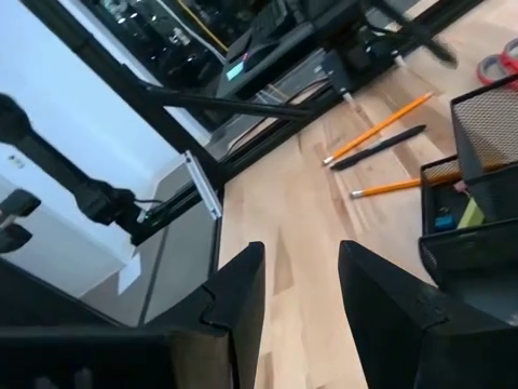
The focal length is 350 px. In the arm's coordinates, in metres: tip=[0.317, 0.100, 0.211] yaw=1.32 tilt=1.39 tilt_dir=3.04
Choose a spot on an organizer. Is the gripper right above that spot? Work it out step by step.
Organizer: pixel (492, 172)
Going straight down, the gripper lands: below the image
Error right in the image ≈ 0.081 m
Error up in the image ≈ 0.122 m
Image right, in the arm's axes = (cos(yaw), sin(yaw)) = (cos(1.32), sin(1.32)) = (0.248, 0.969)
Image up, in the arm's axes = (-sin(yaw), cos(yaw)) = (-0.969, 0.248)
Move = error right × image right + error up × image up = 0.081 × (0.248, 0.969) + 0.122 × (-0.969, 0.248) = (-0.098, 0.109) m
Goal = tip + move = (0.317, 0.100) + (-0.098, 0.109) = (0.219, 0.209) m
Distance to move = √((-0.098)² + 0.109²) = 0.147 m
Lined up (within 0.02 m)? 0.147 ≥ 0.02, so no
